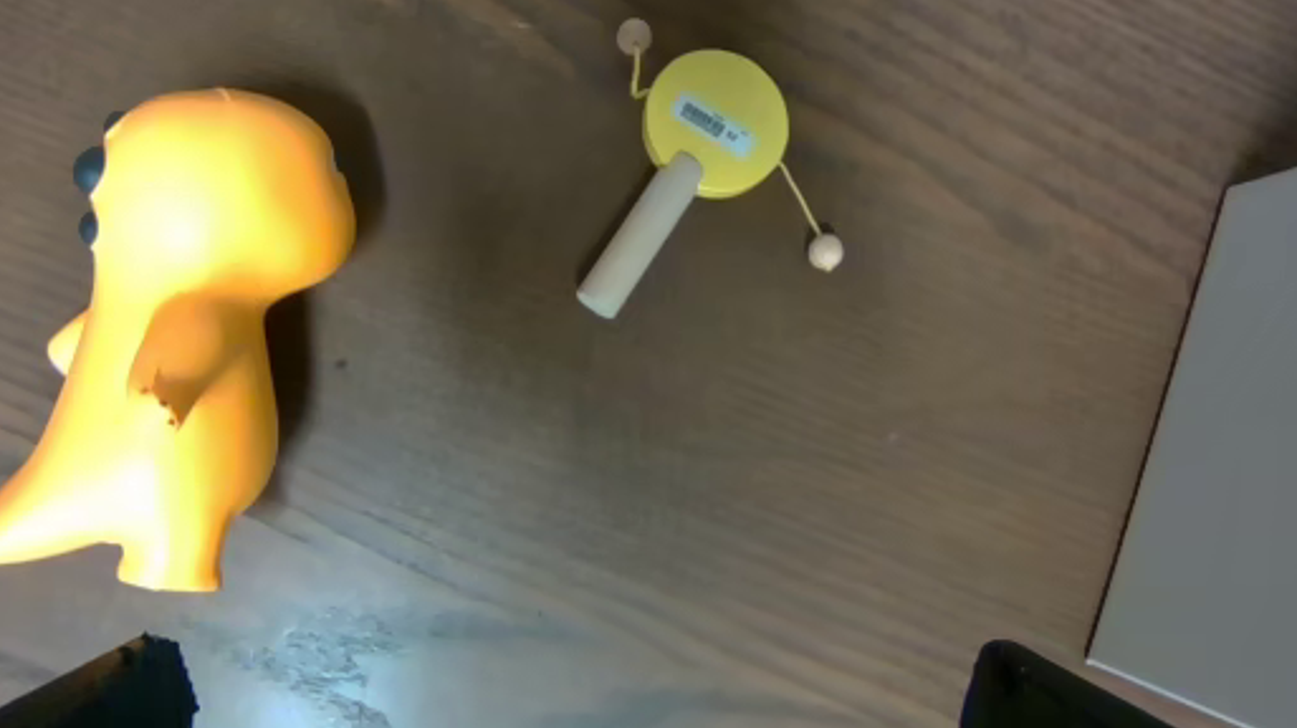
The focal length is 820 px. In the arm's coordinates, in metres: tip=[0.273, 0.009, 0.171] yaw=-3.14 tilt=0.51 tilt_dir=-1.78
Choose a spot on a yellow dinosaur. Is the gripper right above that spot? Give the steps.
Yellow dinosaur: pixel (218, 193)
Spot straight below the gripper: (497, 519)
Error right in the picture ≈ -0.076 m
Error up in the picture ≈ 0.090 m
Picture right, in the arm's axes = (cos(yaw), sin(yaw)) = (cos(-3.14), sin(-3.14)) = (-1.000, -0.002)
Picture up, in the arm's axes = (-sin(yaw), cos(yaw)) = (0.002, -1.000)
Move = error right × picture right + error up × picture up = -0.076 × (-1.000, -0.002) + 0.090 × (0.002, -1.000) = (0.076, -0.090) m
New position = tip + move = (0.273, 0.009) + (0.076, -0.090) = (0.349, -0.081) m
Distance to move = √(0.076² + (-0.090)²) = 0.118 m
Lined up (within 0.02 m)? 0.118 ≥ 0.02, so no
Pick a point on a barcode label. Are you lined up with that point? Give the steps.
Barcode label: pixel (691, 112)
Spot straight below the gripper: (497, 519)
Error right in the picture ≈ 0.062 m
Error up in the picture ≈ 0.137 m
Picture right, in the arm's axes = (cos(yaw), sin(yaw)) = (cos(-3.14), sin(-3.14)) = (-1.000, -0.002)
Picture up, in the arm's axes = (-sin(yaw), cos(yaw)) = (0.002, -1.000)
Move = error right × picture right + error up × picture up = 0.062 × (-1.000, -0.002) + 0.137 × (0.002, -1.000) = (-0.062, -0.137) m
New position = tip + move = (0.273, 0.009) + (-0.062, -0.137) = (0.211, -0.128) m
Distance to move = √((-0.062)² + (-0.137)²) = 0.150 m
Lined up (within 0.02 m)? 0.150 ≥ 0.02, so no
